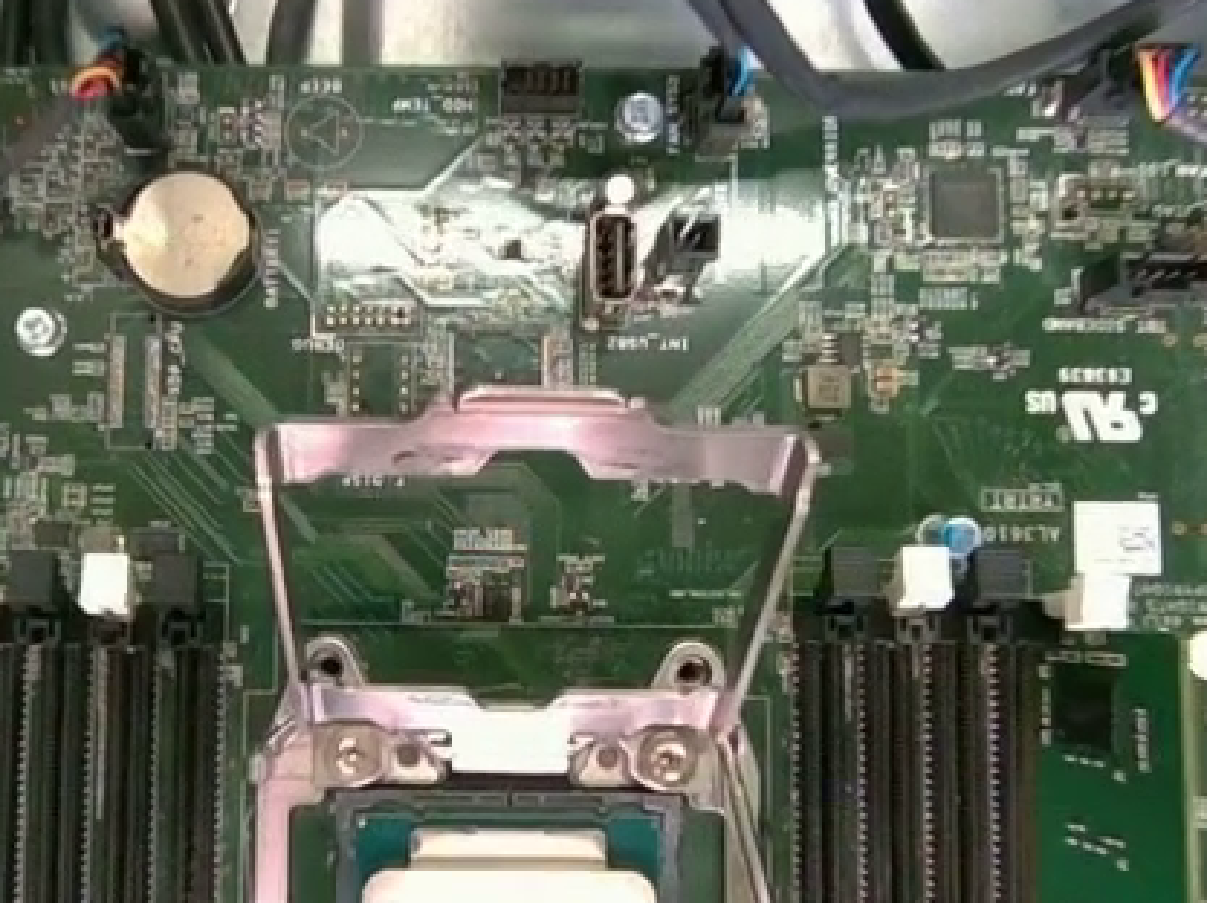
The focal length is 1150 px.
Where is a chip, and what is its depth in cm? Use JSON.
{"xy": [962, 189], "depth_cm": 18.1}
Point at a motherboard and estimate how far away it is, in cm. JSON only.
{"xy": [1040, 681], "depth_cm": 16.7}
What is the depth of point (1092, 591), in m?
0.155
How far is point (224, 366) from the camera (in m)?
0.180
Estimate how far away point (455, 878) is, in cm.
16.5
